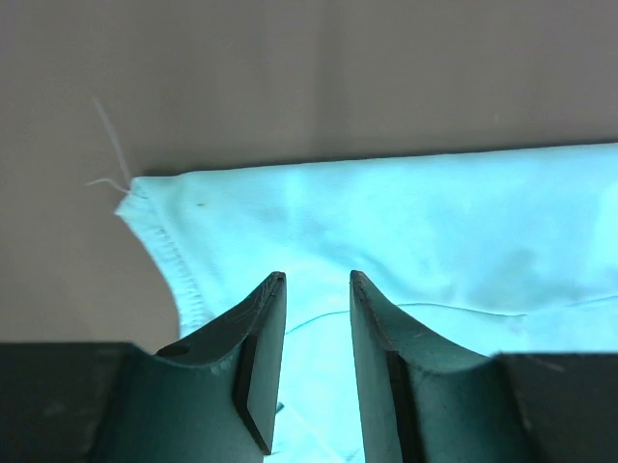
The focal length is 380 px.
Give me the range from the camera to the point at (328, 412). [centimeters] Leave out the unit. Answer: 25.3
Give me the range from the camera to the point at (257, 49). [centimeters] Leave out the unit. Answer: 16.8
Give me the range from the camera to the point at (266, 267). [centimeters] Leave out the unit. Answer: 20.0
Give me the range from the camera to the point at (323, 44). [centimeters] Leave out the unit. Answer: 17.3
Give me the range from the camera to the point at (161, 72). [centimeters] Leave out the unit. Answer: 16.4
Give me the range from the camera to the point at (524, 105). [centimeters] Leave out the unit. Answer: 20.4
